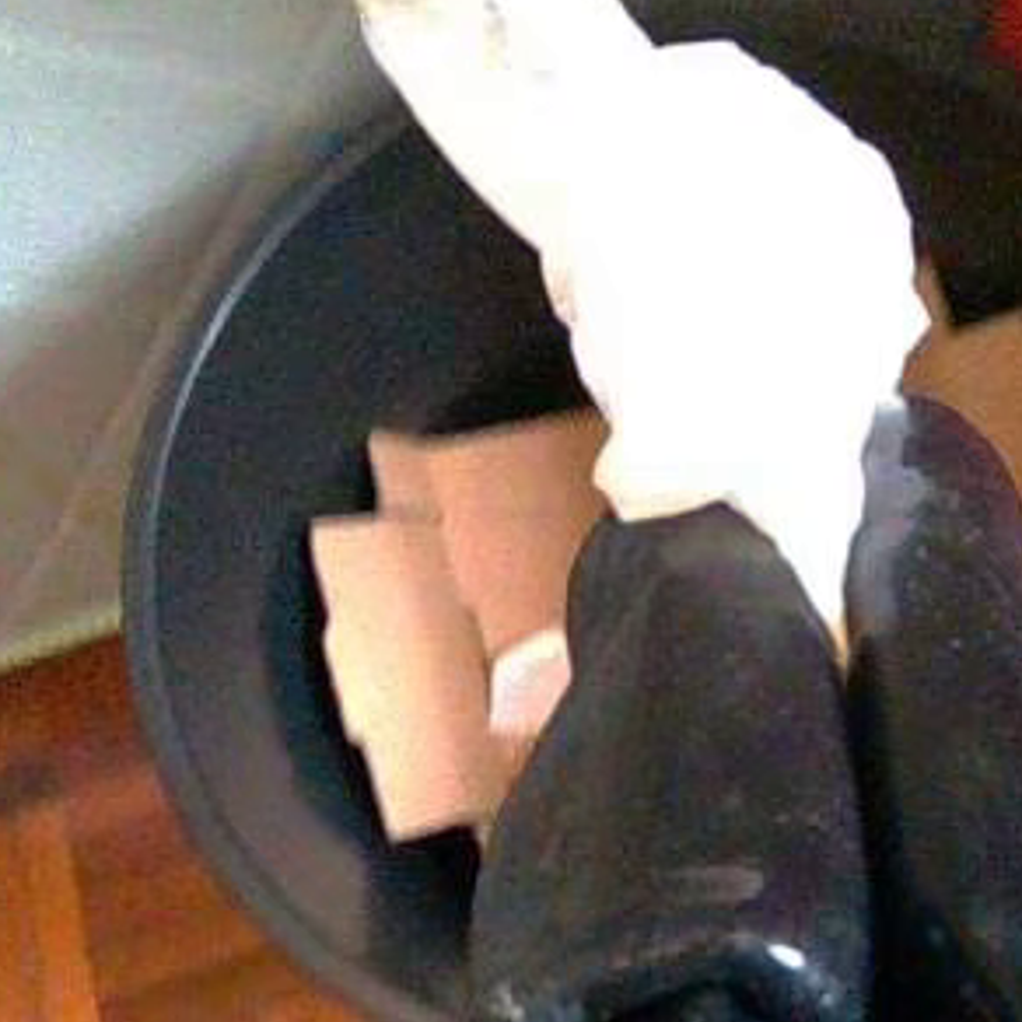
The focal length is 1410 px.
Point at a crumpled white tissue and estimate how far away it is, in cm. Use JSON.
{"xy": [663, 225], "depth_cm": 8.7}
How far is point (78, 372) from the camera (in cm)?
48.9
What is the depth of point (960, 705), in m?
0.064
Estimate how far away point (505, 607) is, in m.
0.474
